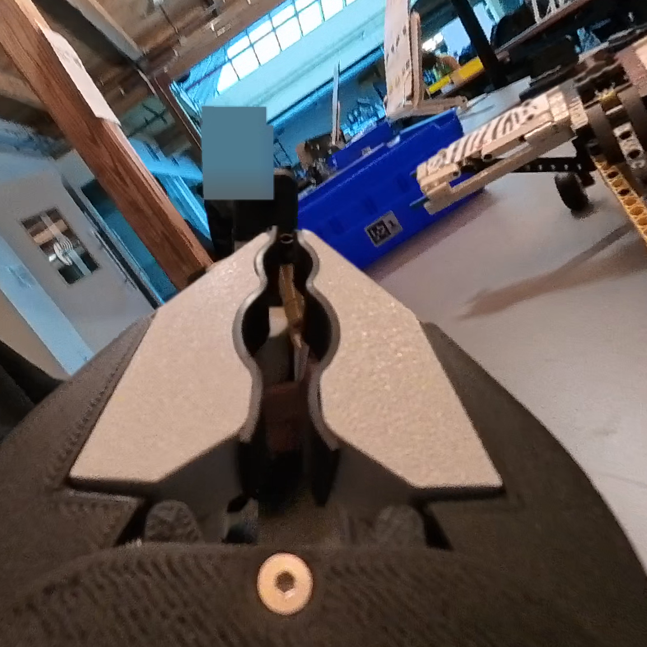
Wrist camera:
Quick one: depth of the thin black pin at (285, 240), in centimetres? Tell me briefly.
Depth: 12.6 centimetres.
From where this photo was taken, how far away is point (6, 157), in centimetres? Tell me briefly.
It's 444.3 centimetres away.
I want the one farther from the camera, point (469, 469) or point (246, 344). Tell me briefly.
It's point (246, 344).
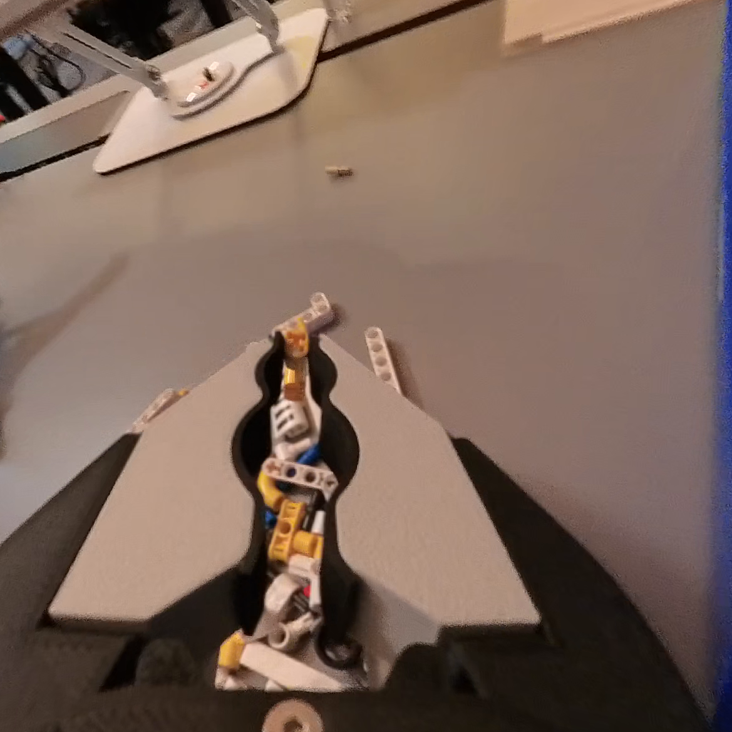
Quick one: depth of point (349, 61), in centimetres? Tell me briefly.
Depth: 40.1 centimetres.
From where this photo was taken, how far away is the white stand at (216, 94), in centimetres? Tell me briefly.
It's 43.9 centimetres away.
I want the one farther from the camera, point (524, 349) or point (632, 670). Tell me briefly.
It's point (524, 349).
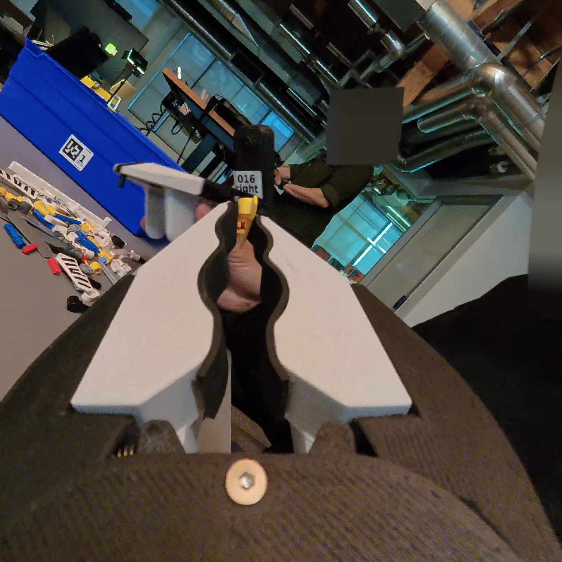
Quick one: depth of the blue bin at (49, 110), in centimetres? Tell me briefly.
Depth: 40.7 centimetres.
From where this photo was taken, how far away is point (81, 69), in centimetres? Tell me briefly.
It's 203.0 centimetres away.
I want the one farther from the camera, point (390, 7) or point (212, 286). Tell me briefly.
It's point (390, 7).
